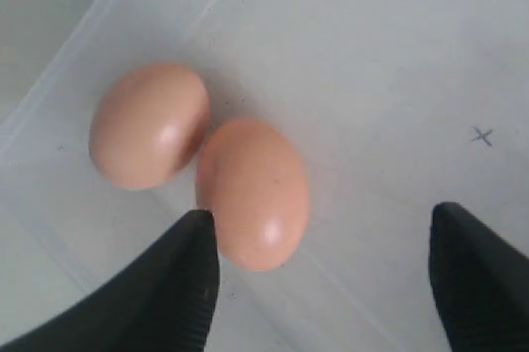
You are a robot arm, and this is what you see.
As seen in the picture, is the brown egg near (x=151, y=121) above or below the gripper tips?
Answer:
Above
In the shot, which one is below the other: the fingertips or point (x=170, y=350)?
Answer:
Point (x=170, y=350)
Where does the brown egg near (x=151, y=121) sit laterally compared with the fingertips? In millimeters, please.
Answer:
64 mm left
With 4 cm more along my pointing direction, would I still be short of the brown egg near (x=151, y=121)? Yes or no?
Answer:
Yes
